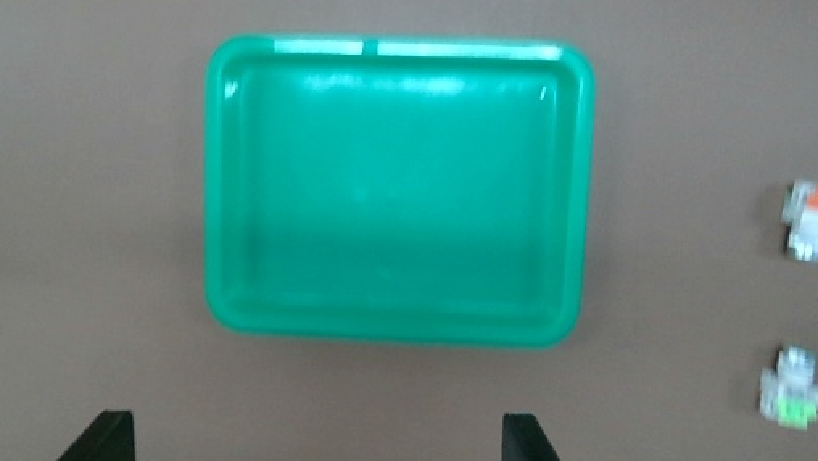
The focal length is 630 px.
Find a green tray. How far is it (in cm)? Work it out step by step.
Pixel: (398, 179)
Edge pixels: (208, 184), (586, 195)
Size in the image = √((586 − 208)² + (195 − 184)²) = 378 px
Real size ≈ 32.8 cm
Depth = focal length × real size ÷ size in the image = 630 × 32.8 ÷ 378 = 54.7 cm
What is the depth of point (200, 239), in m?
0.590
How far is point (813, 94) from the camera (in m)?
0.538
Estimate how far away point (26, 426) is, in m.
0.621
